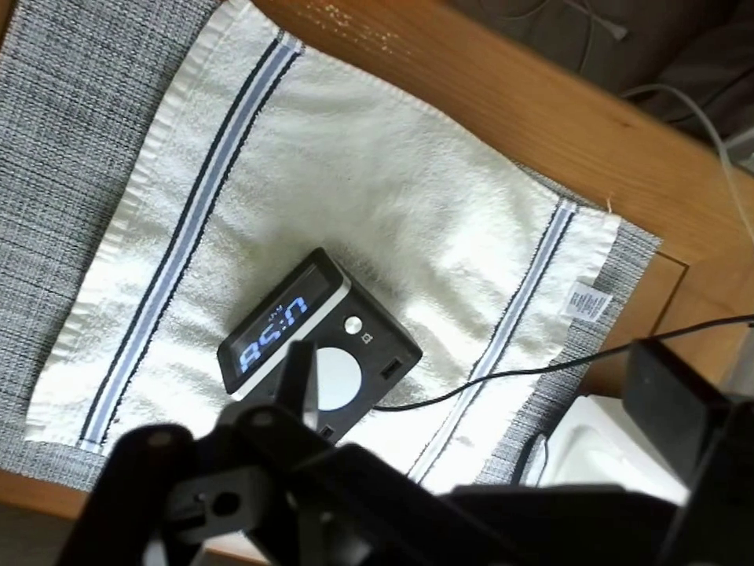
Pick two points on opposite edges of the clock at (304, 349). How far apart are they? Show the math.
Physical size ≈ 9.9 cm
Edge pixels: (259, 304), (367, 412)
Size in pixels = √((367 - 259)² + (412 - 304)²) = 153 px
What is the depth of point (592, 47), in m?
1.057
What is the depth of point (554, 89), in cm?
38.6
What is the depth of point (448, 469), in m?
0.443
